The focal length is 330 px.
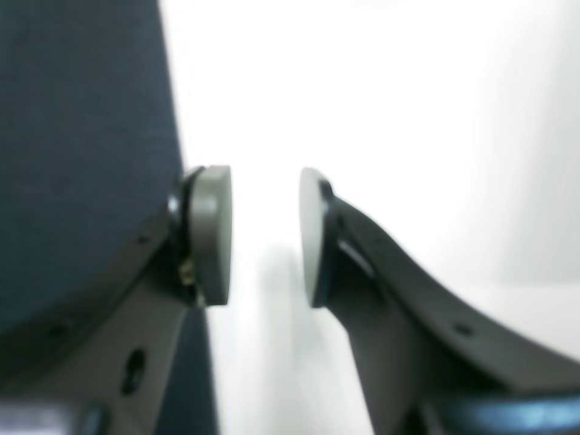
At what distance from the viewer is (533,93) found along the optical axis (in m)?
0.188

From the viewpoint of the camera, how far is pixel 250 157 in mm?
153

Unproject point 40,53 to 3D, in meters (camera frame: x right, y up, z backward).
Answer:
(-0.113, 0.075, -0.141)

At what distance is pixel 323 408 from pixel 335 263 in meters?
0.084

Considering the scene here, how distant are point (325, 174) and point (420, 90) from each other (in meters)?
0.069

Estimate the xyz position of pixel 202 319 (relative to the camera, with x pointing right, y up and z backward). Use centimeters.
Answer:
(-3.7, -4.3, -13.7)

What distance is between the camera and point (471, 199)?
0.169m

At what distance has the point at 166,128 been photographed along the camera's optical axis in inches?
5.72

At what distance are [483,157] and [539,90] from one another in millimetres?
56

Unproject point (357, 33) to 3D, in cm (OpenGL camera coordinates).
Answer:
(3.4, 9.5, -17.4)

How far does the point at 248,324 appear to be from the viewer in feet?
0.461

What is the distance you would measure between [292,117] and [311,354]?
108 mm

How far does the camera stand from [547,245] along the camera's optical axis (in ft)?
0.561

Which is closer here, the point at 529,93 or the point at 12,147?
the point at 12,147

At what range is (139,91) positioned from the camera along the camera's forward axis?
0.146 meters

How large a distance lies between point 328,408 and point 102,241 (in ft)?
0.390

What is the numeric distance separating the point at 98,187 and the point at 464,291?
6.75 inches

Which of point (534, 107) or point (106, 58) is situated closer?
point (106, 58)

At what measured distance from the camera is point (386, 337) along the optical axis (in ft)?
0.233

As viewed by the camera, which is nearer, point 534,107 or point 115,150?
point 115,150

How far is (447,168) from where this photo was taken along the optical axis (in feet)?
0.557
